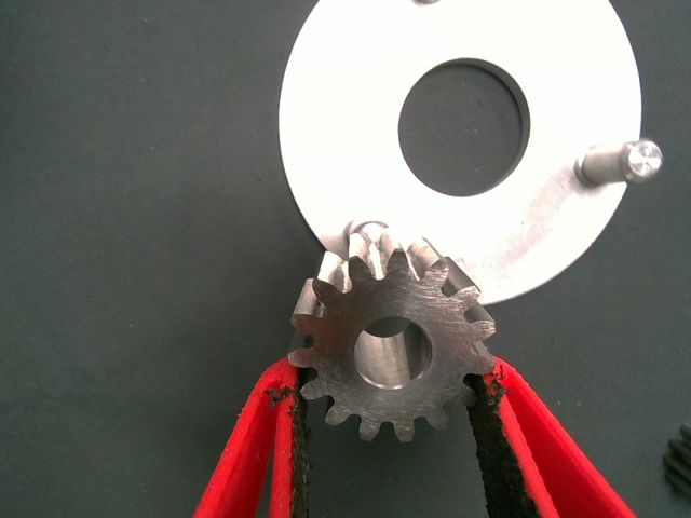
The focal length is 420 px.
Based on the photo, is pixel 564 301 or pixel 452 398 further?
pixel 564 301

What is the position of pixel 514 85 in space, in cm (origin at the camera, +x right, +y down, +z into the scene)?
(6.2, -6.8, 15.4)

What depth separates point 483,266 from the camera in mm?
163

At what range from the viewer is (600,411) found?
184 millimetres

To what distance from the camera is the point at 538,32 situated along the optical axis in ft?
0.489

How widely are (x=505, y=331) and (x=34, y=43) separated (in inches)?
8.36

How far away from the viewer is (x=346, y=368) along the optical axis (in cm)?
8.2

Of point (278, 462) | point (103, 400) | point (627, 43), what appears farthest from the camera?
point (103, 400)

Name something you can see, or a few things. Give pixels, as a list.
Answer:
- carrier pin (367, 231)
- held gear (391, 351)

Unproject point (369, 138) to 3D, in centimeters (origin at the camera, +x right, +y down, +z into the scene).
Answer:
(0.8, -4.7, 15.4)

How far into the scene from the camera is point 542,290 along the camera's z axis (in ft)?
0.566

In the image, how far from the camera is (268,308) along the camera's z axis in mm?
170

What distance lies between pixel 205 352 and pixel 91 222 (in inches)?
2.68

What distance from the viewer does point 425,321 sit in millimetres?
79

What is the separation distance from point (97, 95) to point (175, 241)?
6.1 centimetres

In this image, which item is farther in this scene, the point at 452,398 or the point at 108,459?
the point at 108,459

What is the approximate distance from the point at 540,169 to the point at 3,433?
0.245m

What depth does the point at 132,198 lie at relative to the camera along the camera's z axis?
0.160 m
